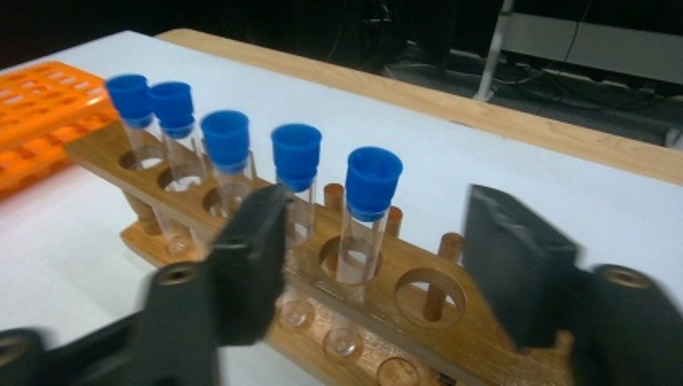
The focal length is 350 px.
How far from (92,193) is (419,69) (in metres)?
1.91

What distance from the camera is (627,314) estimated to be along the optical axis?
0.05 metres

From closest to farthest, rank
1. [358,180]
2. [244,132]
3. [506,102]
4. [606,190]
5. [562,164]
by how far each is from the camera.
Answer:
[358,180] < [244,132] < [606,190] < [562,164] < [506,102]

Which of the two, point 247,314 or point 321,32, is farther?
point 321,32

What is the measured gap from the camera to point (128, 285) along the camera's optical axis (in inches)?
8.56

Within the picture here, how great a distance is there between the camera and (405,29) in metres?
2.00

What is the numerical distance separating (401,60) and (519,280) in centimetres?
214.1

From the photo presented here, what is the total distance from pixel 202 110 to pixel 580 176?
1.210 ft

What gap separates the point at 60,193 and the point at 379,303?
29.5 cm

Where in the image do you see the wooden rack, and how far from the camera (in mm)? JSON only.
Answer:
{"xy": [459, 338], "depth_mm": 105}

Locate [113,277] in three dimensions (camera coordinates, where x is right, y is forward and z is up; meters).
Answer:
(-0.145, 0.222, -0.054)

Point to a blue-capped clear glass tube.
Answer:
(366, 213)

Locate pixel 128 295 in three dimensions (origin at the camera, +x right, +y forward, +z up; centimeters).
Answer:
(-13.0, 21.2, -6.3)

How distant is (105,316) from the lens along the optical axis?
0.20m

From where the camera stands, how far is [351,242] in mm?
115

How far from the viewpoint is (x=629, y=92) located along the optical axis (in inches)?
67.31

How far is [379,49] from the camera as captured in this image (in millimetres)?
1848

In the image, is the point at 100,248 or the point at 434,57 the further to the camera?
the point at 434,57

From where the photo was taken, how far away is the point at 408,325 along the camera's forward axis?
0.11 metres
